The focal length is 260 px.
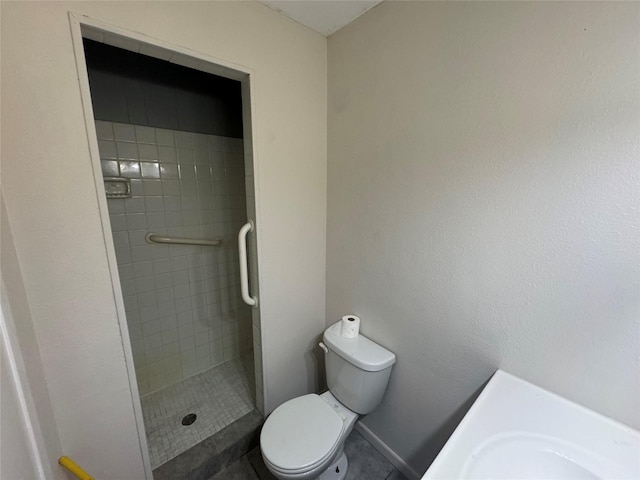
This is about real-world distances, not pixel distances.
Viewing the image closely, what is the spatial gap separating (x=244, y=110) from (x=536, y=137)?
3.65 feet

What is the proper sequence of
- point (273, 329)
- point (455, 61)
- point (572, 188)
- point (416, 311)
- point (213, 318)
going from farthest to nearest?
1. point (213, 318)
2. point (273, 329)
3. point (416, 311)
4. point (455, 61)
5. point (572, 188)

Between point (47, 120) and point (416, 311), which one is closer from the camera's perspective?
point (47, 120)

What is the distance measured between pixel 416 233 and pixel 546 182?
1.47 feet

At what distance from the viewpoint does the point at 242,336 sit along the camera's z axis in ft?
7.16

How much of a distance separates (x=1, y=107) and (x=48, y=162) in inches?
6.1

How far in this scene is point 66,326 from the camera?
88 centimetres

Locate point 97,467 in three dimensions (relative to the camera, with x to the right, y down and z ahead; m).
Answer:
(-0.85, 0.87, 1.01)

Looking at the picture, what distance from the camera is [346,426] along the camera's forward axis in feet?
4.02

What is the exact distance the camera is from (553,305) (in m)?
0.81

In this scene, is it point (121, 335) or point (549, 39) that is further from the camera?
point (121, 335)

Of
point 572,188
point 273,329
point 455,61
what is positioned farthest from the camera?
point 273,329

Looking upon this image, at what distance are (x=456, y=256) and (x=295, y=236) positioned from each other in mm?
771

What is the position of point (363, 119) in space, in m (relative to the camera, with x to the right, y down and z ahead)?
(0.21, -0.57, 1.25)

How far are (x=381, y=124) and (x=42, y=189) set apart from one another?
1.23 m

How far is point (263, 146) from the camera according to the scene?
1.23 metres

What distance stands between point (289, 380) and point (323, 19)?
74.6 inches

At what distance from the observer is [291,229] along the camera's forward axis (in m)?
1.39

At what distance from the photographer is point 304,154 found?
1371 mm

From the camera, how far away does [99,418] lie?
98cm

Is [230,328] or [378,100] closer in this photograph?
[378,100]

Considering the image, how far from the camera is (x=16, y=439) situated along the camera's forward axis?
0.64m

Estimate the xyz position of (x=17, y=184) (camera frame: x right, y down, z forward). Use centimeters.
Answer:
(-87, -16, 76)
